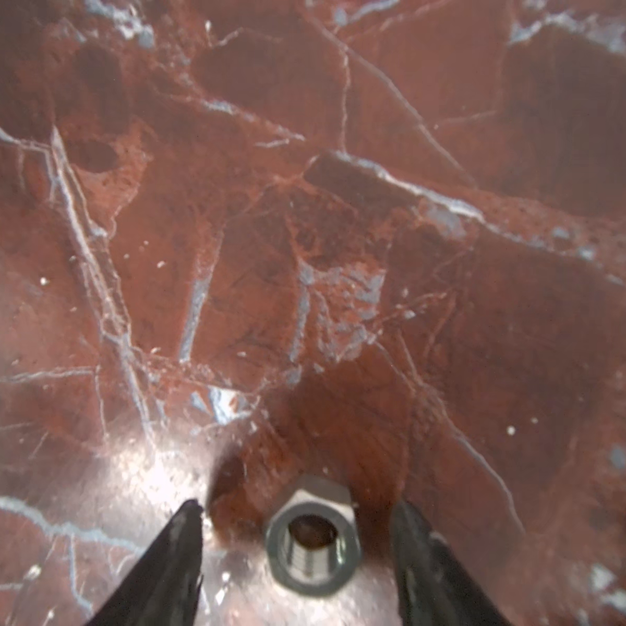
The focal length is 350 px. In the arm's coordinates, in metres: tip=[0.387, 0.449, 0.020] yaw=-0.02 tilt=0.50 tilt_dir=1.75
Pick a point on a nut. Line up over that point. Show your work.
Nut: pixel (311, 541)
Going straight down, the gripper lands at: (298, 515)
Error right in the picture ≈ 0.003 m
Error up in the picture ≈ -0.009 m
Picture right, in the arm's axes = (cos(yaw), sin(yaw)) = (cos(-0.02), sin(-0.02)) = (1.000, -0.020)
Picture up, in the arm's axes = (-sin(yaw), cos(yaw)) = (0.020, 1.000)
Move = error right × picture right + error up × picture up = 0.003 × (1.000, -0.020) + (-0.009) × (0.020, 1.000) = (0.003, -0.009) m
Target = tip + move = (0.387, 0.449) + (0.003, -0.009) = (0.390, 0.440) m
Distance to move = √(0.003² + (-0.009)²) = 0.009 m
Lined up before moving (within 0.02 m)? 0.009 < 0.02, so yes
